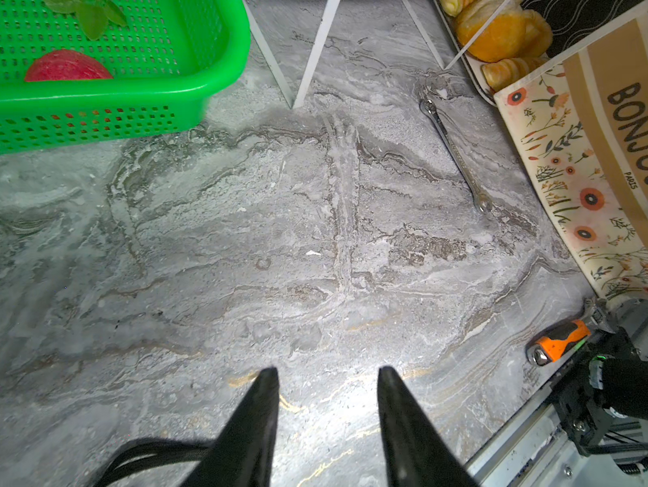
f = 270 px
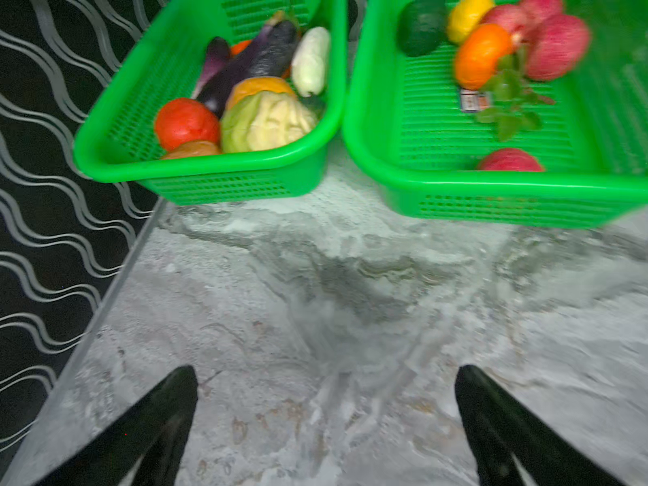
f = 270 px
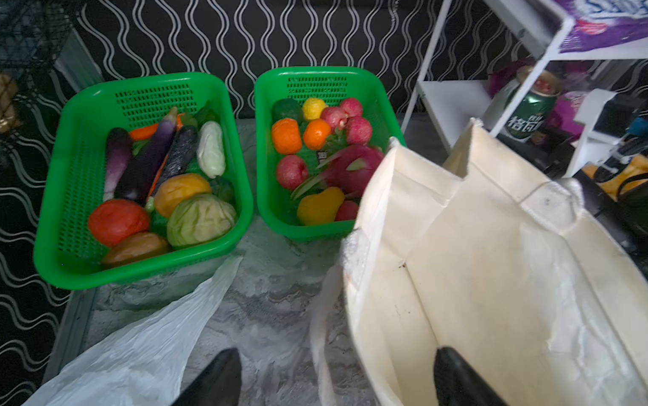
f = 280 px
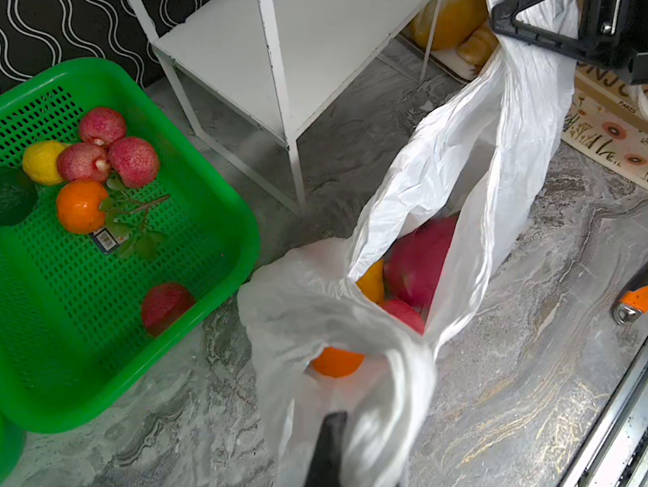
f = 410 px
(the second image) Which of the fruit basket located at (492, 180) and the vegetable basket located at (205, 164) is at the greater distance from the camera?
the vegetable basket

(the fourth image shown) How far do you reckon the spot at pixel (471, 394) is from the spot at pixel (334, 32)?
16.2 inches

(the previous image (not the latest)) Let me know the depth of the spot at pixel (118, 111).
22.3 inches

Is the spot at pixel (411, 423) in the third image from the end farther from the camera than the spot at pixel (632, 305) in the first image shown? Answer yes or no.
no

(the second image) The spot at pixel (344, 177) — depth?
12.1 inches

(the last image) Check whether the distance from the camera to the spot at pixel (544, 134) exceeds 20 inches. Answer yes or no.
no

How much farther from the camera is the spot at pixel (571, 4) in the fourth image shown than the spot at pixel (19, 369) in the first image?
1.8 inches

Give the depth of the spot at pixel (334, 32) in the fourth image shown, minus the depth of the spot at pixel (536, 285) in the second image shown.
8.8 inches

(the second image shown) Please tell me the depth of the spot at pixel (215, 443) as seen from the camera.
8.5 inches

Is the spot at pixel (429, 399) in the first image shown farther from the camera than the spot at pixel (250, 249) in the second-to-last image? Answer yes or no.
no

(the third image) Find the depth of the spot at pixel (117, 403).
10.9 inches

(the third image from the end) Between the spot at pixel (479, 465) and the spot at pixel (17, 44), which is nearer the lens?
the spot at pixel (479, 465)

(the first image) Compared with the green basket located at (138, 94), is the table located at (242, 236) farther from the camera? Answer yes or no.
yes

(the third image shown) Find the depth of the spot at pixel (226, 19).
20.7 inches

